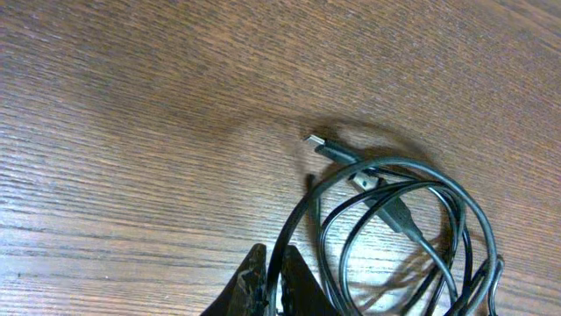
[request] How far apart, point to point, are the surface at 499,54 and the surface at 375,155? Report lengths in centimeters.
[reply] 8.2cm.
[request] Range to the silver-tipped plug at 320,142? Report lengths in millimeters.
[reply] 132mm.
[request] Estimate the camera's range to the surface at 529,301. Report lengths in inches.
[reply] 8.1in.
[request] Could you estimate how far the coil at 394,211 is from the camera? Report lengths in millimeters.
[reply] 148mm.
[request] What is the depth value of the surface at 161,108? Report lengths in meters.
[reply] 0.113m.
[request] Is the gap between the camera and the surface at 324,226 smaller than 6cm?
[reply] No.
